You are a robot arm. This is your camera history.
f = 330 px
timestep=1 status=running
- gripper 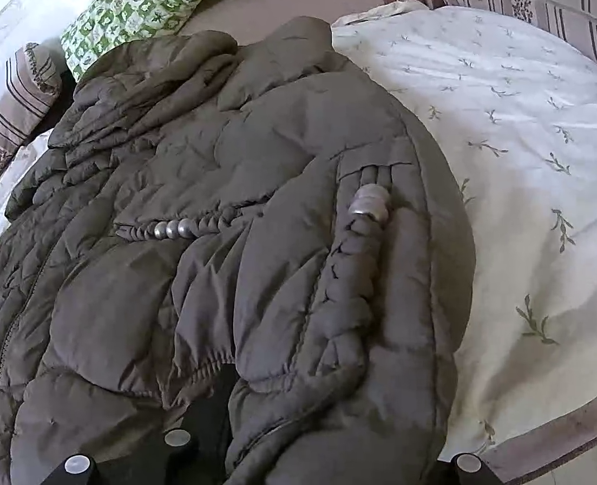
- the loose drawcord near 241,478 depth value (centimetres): 5.9
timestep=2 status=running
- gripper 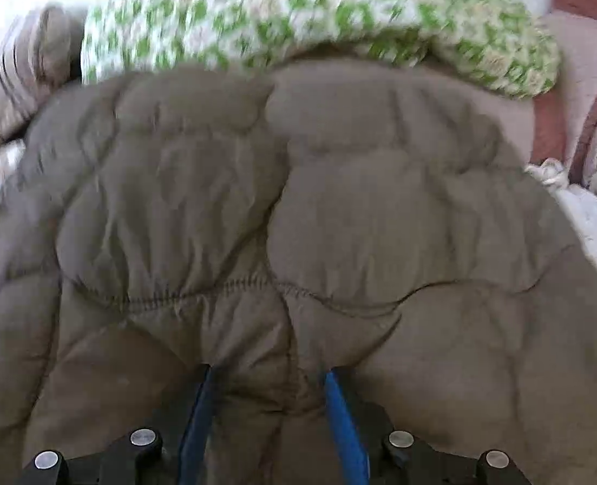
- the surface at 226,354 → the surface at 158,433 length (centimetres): 6.5
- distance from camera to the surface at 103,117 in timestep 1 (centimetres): 29.6
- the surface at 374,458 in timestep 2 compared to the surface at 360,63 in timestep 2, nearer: surface at 374,458 in timestep 2
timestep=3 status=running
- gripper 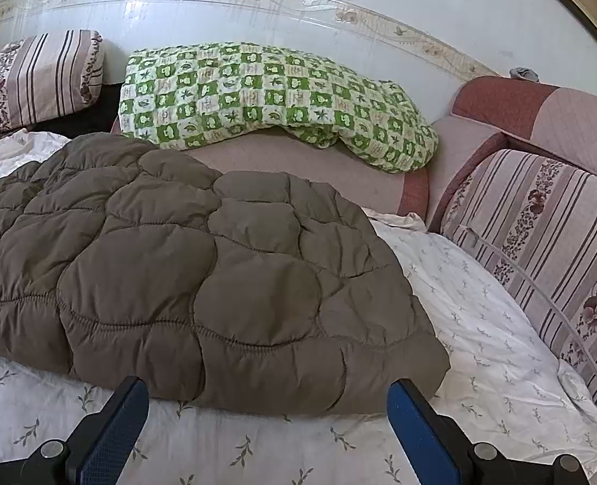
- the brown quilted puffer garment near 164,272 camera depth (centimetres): 21.6
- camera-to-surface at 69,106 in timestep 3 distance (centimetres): 62.4
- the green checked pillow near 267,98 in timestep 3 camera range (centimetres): 62.9
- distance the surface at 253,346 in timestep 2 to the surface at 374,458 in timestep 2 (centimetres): 7.7
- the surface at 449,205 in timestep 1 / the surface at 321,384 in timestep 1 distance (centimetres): 8.4
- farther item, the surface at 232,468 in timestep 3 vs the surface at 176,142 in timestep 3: surface at 176,142 in timestep 3
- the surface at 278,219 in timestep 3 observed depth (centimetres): 32.9
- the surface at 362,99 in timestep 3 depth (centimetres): 69.3
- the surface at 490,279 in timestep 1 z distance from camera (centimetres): 12.0
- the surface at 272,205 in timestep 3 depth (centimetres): 35.2
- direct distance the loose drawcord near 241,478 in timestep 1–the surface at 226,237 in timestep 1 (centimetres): 10.0
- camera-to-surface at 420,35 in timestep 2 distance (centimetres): 30.9
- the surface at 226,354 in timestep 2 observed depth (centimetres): 13.5
